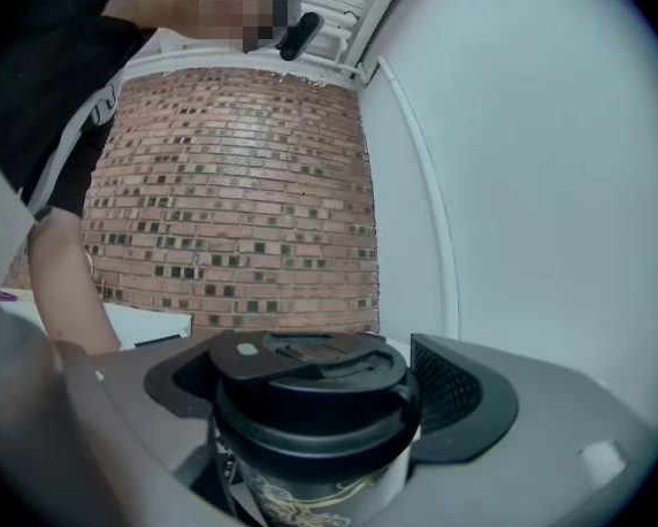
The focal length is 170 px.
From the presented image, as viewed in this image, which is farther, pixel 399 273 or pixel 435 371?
pixel 399 273

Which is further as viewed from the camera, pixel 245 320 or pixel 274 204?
pixel 274 204

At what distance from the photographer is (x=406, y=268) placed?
0.682m

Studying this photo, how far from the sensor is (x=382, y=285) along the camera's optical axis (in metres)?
0.828

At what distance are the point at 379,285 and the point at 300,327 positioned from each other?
42.5 centimetres

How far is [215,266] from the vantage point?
621 millimetres

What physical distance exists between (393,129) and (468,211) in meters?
0.592

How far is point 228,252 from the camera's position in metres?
0.643

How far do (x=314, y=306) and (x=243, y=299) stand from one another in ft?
0.978

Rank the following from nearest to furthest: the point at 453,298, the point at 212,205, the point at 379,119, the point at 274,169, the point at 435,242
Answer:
the point at 453,298 → the point at 435,242 → the point at 212,205 → the point at 274,169 → the point at 379,119

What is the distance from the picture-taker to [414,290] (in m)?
0.635

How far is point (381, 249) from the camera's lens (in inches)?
33.37

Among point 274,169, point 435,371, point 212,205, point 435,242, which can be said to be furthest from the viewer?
point 274,169

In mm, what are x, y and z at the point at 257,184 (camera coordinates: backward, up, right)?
(-708, 359, -328)

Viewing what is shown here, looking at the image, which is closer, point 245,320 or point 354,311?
point 245,320

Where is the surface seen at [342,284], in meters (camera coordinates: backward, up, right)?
(-0.794, -0.098, 0.061)

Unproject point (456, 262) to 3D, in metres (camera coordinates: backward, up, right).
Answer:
(-0.472, -0.003, 0.392)

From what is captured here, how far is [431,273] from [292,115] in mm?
1098

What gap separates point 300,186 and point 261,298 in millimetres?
541

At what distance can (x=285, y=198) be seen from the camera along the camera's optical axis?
748 mm

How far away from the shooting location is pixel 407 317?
0.662 metres

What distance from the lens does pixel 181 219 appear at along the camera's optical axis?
582 millimetres

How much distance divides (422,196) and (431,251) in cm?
21.4
